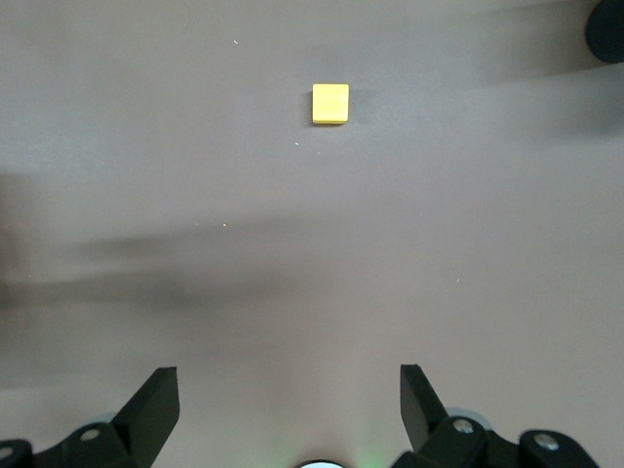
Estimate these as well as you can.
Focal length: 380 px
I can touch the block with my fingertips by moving 4cm right, 20cm up and 39cm forward.
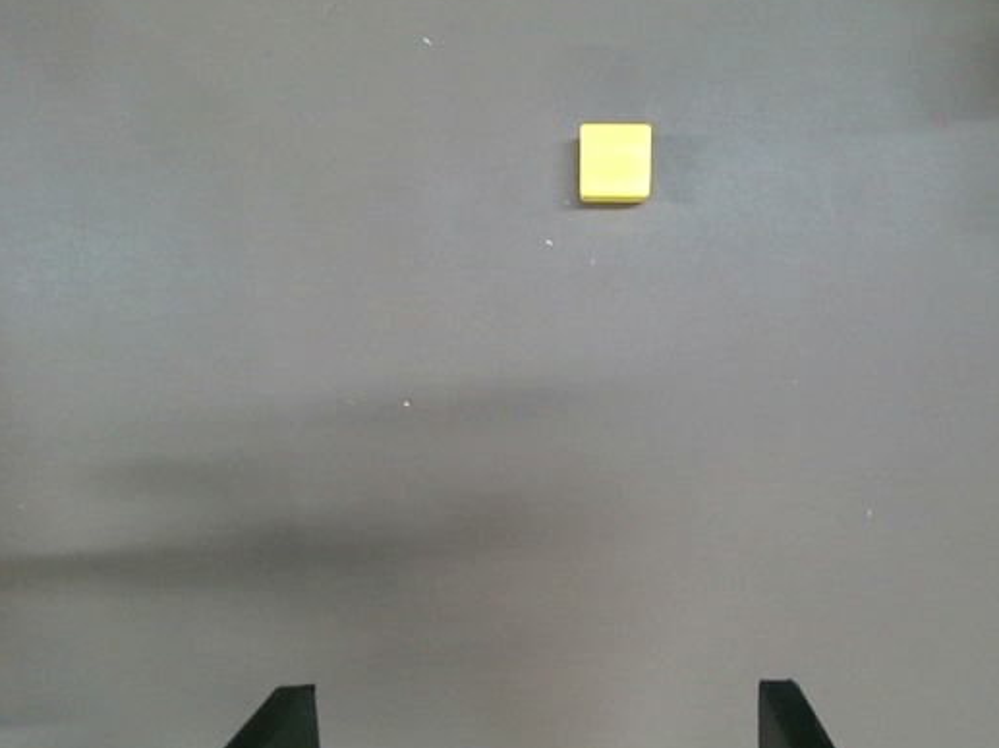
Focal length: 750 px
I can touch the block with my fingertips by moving 3cm right, 20cm up and 39cm forward.
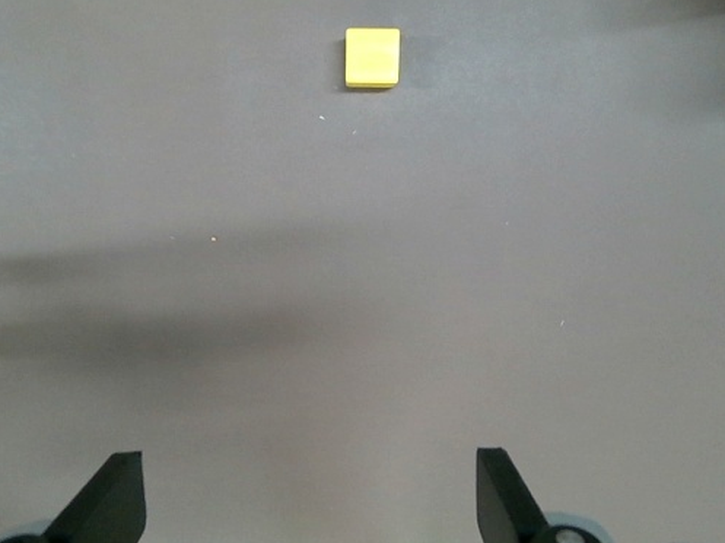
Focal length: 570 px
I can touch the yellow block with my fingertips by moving 4cm right, 20cm up and 39cm forward.
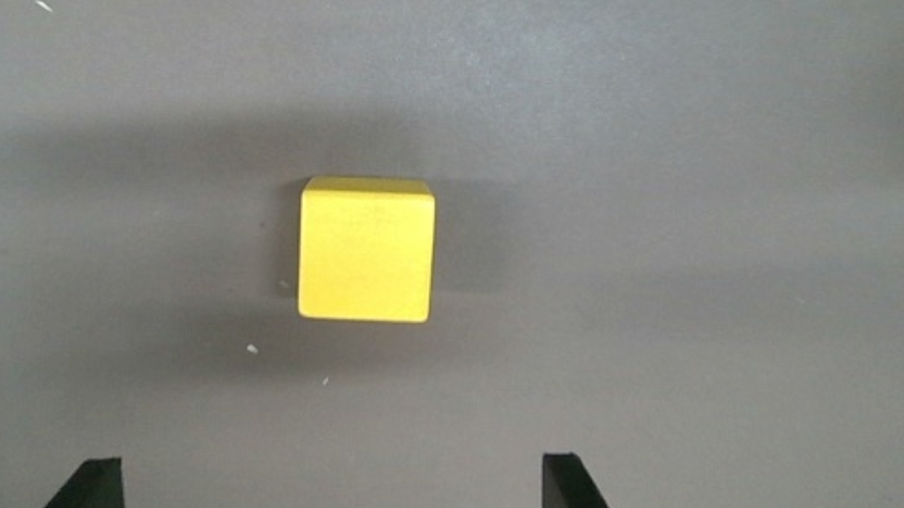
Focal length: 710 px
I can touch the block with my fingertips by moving 1cm right, 3cm up and 11cm forward.
